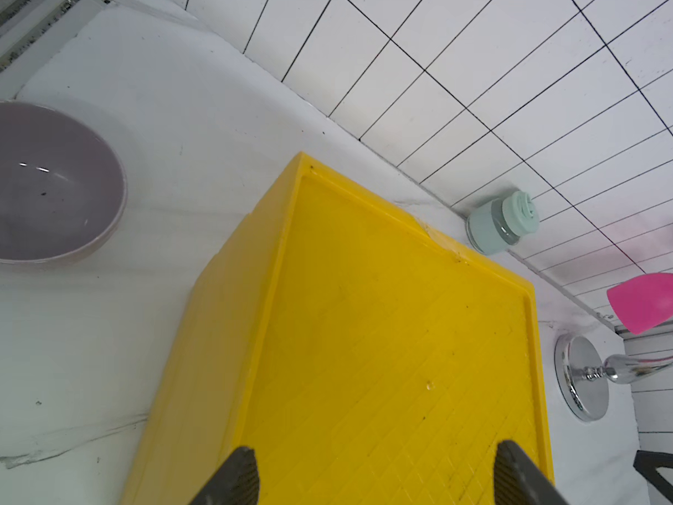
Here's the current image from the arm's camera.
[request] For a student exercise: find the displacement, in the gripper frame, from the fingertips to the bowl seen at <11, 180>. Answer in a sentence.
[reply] To bring the fingertips to the bowl, the gripper must move 10.8 inches to the left, 0.0 inches up and 8.4 inches forward.
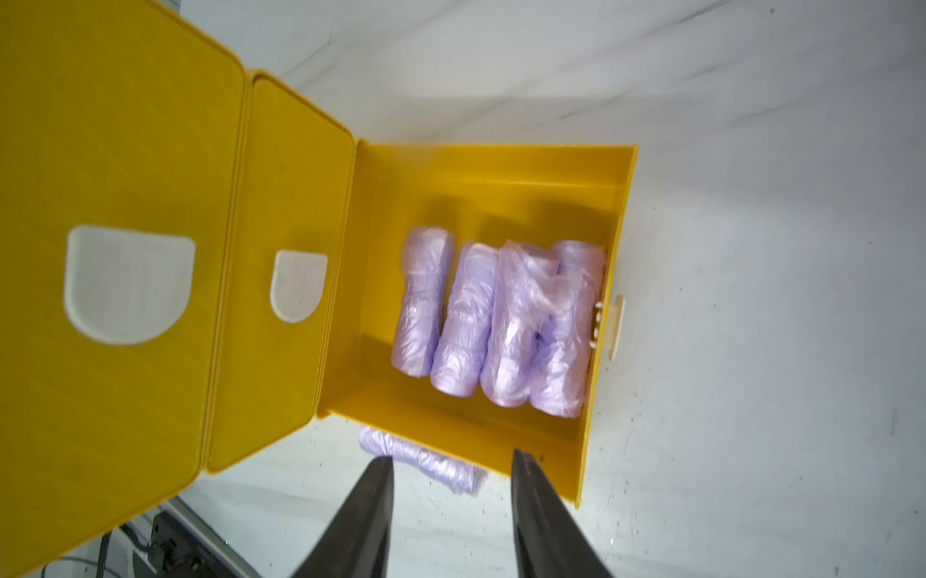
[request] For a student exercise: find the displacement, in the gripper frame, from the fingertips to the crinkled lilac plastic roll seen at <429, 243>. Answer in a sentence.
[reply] To bring the fingertips to the crinkled lilac plastic roll seen at <429, 243>, the gripper must move 0.8 inches to the left, 0.4 inches up and 6.3 inches forward.
